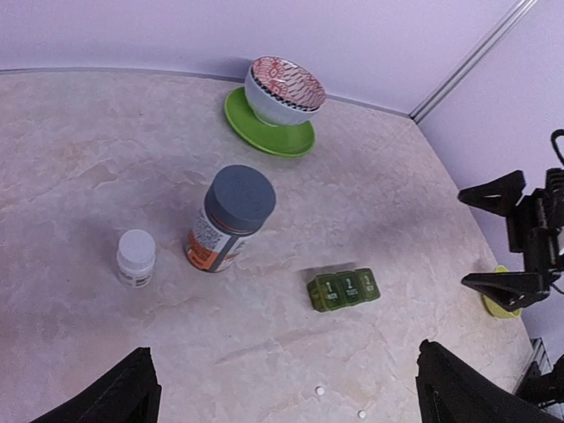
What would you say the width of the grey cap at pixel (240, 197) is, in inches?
1.9 inches.
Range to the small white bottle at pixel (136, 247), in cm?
22.0 centimetres.
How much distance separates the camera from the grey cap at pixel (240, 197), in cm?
22.9 centimetres.
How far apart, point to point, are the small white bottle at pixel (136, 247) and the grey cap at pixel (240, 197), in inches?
3.5 inches.
